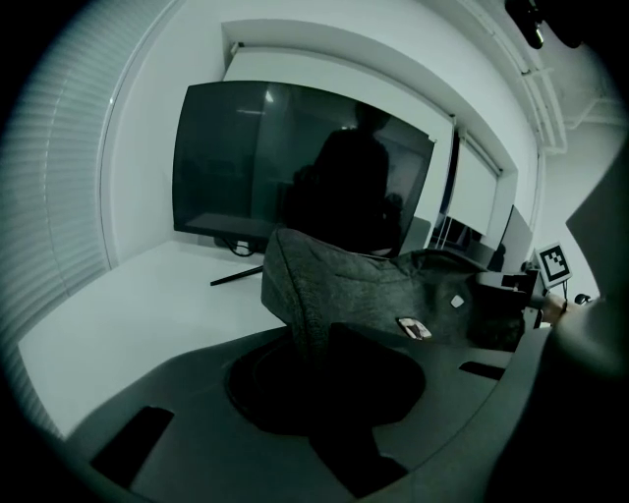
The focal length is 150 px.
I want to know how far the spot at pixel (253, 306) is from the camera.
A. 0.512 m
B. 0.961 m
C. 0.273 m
C
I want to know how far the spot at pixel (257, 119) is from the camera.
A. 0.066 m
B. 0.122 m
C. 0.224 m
C
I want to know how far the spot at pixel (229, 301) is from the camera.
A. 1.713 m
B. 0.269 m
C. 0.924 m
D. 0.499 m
B
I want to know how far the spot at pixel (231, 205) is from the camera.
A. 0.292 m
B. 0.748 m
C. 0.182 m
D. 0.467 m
A
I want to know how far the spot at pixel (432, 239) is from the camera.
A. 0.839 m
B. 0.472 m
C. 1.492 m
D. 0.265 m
A
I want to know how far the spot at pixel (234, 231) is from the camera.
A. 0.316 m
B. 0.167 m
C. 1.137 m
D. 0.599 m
A
